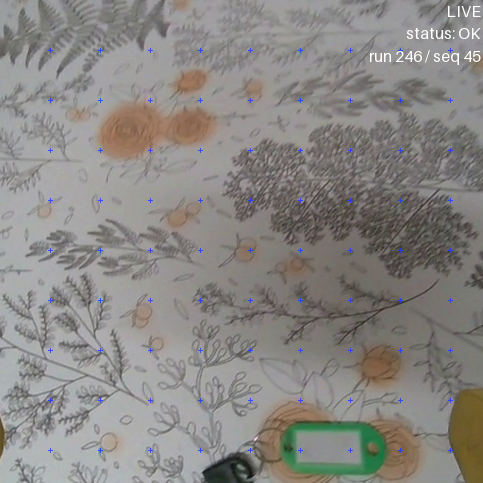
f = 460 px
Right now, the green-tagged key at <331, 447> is 148 millimetres from the gripper tips.
